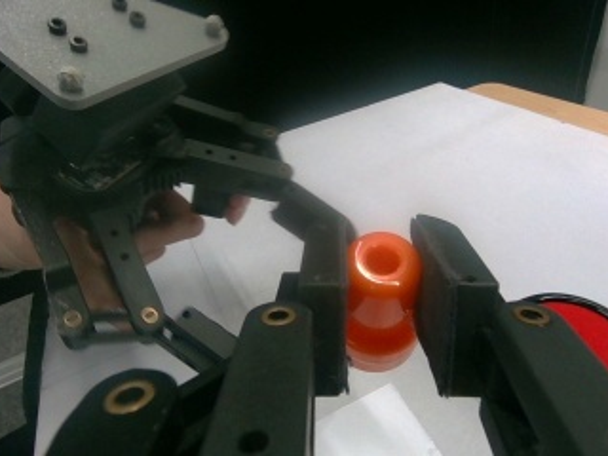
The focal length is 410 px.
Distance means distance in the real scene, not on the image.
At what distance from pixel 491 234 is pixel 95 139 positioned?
0.829 ft

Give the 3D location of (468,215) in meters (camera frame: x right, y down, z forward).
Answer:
(0.128, -0.010, 0.311)

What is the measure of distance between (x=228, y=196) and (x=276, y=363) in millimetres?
153

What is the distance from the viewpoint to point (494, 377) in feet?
0.209

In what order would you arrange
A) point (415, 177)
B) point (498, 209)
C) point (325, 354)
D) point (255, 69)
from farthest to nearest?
point (255, 69), point (415, 177), point (498, 209), point (325, 354)

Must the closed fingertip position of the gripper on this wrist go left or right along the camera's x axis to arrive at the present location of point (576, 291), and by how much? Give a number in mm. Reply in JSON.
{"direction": "right", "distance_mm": 144}

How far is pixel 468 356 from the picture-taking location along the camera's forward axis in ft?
0.222

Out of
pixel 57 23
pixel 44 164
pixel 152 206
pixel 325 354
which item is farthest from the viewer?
pixel 152 206

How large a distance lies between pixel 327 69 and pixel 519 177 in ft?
1.045

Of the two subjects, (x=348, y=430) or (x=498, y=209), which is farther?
(x=498, y=209)

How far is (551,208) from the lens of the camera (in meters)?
0.299

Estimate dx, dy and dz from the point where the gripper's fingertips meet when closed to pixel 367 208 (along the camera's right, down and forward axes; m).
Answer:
(0.034, -0.023, 0.233)

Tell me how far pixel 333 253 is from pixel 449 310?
2.3cm

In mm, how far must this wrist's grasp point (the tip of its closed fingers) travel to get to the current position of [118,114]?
95

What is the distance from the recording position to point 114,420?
0.169ft

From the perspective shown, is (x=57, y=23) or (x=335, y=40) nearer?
(x=57, y=23)

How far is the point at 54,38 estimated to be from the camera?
0.120 m

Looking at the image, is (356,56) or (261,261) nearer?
(261,261)

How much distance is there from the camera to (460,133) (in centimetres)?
42.5

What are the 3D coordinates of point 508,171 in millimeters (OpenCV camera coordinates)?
(182, -50, 351)

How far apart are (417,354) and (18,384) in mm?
1336

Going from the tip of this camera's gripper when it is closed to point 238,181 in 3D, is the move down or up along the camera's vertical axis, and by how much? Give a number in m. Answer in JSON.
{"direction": "up", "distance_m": 0.027}

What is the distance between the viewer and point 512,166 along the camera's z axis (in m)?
0.357

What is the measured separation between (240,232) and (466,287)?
11.53 inches

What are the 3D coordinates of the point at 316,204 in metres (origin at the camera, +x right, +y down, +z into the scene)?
(0.006, -0.011, 0.195)

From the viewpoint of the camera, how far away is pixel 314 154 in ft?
1.451

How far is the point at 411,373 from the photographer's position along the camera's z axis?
0.696 feet
